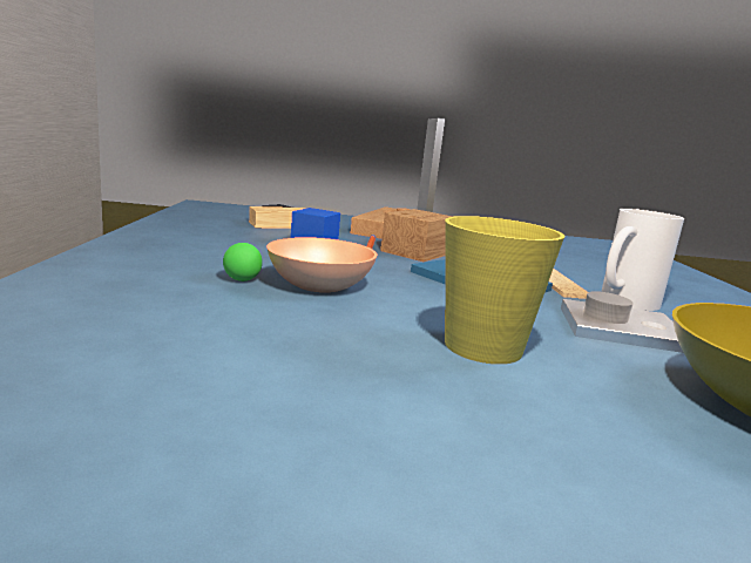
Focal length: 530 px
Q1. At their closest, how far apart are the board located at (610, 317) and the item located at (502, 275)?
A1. approx. 7 cm

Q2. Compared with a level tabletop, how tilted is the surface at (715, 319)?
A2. approx. 64°

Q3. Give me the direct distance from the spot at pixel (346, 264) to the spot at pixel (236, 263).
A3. approx. 11 cm

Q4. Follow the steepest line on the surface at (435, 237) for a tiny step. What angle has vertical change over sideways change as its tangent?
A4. approx. 90°

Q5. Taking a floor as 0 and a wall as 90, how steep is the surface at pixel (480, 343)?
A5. approx. 82°

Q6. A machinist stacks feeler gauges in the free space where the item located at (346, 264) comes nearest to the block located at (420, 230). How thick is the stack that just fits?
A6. approx. 14 cm

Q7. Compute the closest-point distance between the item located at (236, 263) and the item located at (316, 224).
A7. approx. 15 cm

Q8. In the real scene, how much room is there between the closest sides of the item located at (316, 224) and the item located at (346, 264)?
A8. approx. 9 cm

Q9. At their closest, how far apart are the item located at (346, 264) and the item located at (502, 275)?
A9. approx. 10 cm

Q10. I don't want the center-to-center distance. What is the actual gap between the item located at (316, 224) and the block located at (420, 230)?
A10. approx. 6 cm

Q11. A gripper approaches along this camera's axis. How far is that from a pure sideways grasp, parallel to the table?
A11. approx. 16°

